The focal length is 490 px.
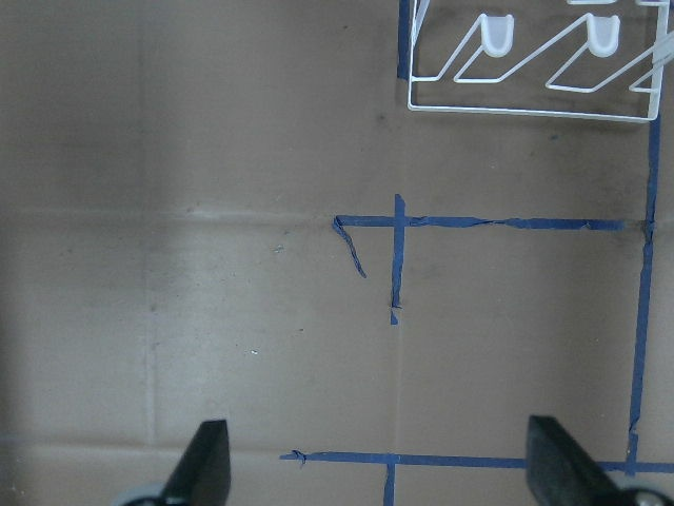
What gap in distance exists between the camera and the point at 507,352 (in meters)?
0.484

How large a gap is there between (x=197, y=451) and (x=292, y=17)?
1.434 feet

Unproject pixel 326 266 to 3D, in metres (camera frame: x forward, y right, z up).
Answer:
(0.484, -0.012, -0.013)

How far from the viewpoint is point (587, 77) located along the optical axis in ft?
1.502

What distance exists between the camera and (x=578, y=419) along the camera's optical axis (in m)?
0.487

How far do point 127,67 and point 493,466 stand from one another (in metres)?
0.535

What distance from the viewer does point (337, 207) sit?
1.570ft

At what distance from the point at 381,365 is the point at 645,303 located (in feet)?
0.862

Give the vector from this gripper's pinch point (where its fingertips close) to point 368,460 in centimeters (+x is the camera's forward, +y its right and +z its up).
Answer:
(33.9, 1.8, -15.3)

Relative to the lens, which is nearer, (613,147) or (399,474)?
(613,147)

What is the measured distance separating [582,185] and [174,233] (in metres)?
0.400

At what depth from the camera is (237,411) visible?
50.0cm

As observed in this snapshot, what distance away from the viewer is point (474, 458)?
49.4cm

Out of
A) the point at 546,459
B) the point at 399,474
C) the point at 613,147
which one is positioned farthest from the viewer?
the point at 399,474

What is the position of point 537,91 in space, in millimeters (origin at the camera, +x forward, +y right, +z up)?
(461, 187, 152)

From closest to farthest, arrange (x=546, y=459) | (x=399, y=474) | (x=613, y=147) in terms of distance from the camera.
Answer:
(x=546, y=459)
(x=613, y=147)
(x=399, y=474)

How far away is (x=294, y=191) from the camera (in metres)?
0.479

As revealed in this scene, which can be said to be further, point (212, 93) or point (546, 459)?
point (212, 93)

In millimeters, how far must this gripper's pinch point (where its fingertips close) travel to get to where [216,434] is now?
53

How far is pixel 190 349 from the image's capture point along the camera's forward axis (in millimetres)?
496

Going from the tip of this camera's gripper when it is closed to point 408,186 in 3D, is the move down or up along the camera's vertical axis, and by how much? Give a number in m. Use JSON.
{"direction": "up", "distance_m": 0.122}

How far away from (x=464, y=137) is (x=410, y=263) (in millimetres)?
131

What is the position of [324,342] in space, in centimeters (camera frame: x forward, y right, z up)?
(49.0, -1.4, -8.9)

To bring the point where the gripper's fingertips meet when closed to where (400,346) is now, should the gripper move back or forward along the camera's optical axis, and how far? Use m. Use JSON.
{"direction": "forward", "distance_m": 0.327}

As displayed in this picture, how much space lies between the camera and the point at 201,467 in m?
0.119

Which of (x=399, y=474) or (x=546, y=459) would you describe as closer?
(x=546, y=459)

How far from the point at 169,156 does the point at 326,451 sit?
1.101 ft
